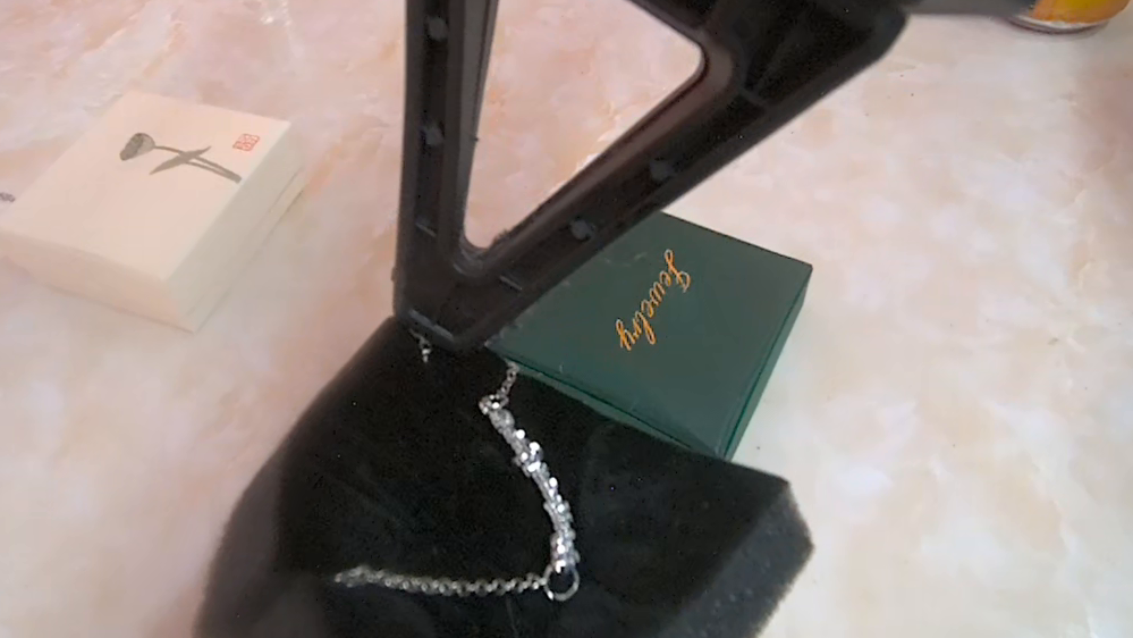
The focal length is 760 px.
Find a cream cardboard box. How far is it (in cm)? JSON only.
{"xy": [141, 224], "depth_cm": 29.4}
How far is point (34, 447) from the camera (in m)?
0.278
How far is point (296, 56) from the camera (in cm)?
42.0
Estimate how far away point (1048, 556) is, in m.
0.222
